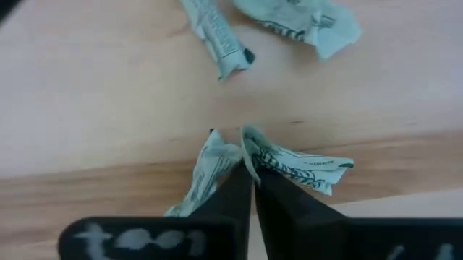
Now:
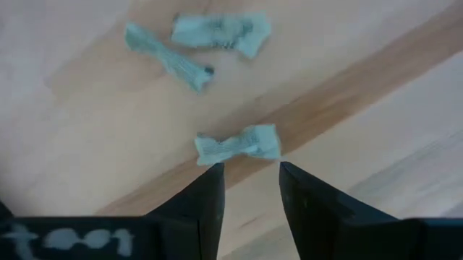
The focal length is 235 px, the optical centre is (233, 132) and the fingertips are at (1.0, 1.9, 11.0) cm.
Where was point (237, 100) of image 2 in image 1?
[268, 111]
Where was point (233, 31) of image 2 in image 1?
[307, 16]
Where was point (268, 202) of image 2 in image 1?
out of view
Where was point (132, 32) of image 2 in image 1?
out of view
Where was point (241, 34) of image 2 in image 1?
[318, 24]
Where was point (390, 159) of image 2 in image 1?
out of view
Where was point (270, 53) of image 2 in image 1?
[339, 70]
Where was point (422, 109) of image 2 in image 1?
out of view
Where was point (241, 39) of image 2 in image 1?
[317, 31]
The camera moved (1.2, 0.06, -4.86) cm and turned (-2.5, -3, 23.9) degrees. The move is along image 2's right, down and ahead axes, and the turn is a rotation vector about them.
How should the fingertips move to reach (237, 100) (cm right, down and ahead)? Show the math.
Same point in image 1: (268, 111)
Lens distortion: small
Without the rotation = (268, 111) rotated by (2.5, 3, -23.9) degrees = (267, 86)
Disparity in x = 267 − 237 = 30 px
Pixels from centre = 267 − 233 = 34 px
Depth = (focal length × move right − pixels from centre × move ahead) / disparity = (235 × 1.2 − 34 × (-4.86)) / 30 = (282 − (-165.24)) / 30 = 447.24 / 30 = 14.9 cm
Right of the camera = (x − centre x) × depth / focal length = (237 − 233) × 14.9 / 235 = 0.3 cm
Down from the camera = (y − centre y) × depth / focal length = (100 − 132) × 14.9 / 235 = -2.0 cm
From the fingertips = (right, down, depth) − fingertips = (0.3, -2.0, 14.9) − (1.0, 1.9, 11.0) = (-0.7, -3.9, 3.9) cm
Would closing now pinch that exact spot? no
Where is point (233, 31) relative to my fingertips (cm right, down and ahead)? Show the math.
Same point in image 1: (307, 16)
Lens distortion: small
Without the rotation = (307, 16) rotated by (2.5, 3, -23.9) degrees = (264, -22)
Disparity in y = -22 − 31 = -53 px
Pixels from centre = -22 − 132 = -154 px
Depth = (focal length × move down − pixels from centre × move ahead) / disparity = (235 × 0.06 − (-154) × (-4.86)) / (-53) = (14.1 − 748.44) / (-53) = -734.34 / (-53) = 13.9 cm
Right of the camera = (x − centre x) × depth / focal length = (233 − 233) × 13.9 / 235 = 0.0 cm
Down from the camera = (y − centre y) × depth / focal length = (31 − 132) × 13.9 / 235 = -6.0 cm
From the fingertips = (right, down, depth) − fingertips = (0.0, -6.0, 13.9) − (1.0, 1.9, 11.0) = (-1.0, -7.9, 2.9) cm
Would closing now pinch that exact spot? no
